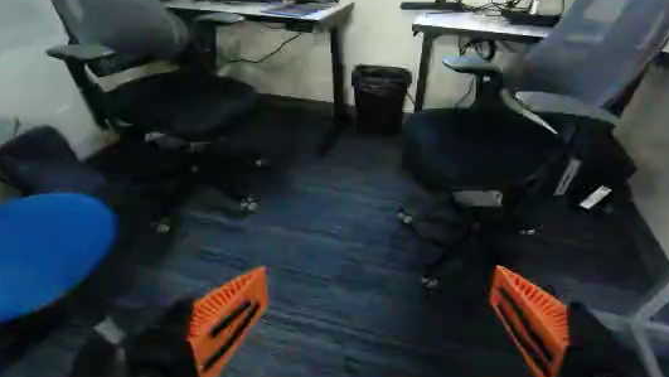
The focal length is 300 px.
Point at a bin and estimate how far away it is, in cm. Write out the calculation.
Position in the image: (382, 101)
Edges: (377, 133), (382, 65)
Span in pixels = sqrt((382 - 377)**2 + (133 - 65)**2) = 68 px
Physical span ~ 43.0 cm
Depth = focal length * physical span / span in pixels = 300 * 43.0 / 68 = 189.7 cm
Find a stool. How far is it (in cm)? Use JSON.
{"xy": [34, 257], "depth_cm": 55.6}
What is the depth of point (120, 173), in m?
1.633
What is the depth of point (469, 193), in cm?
99.3
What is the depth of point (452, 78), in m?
1.945
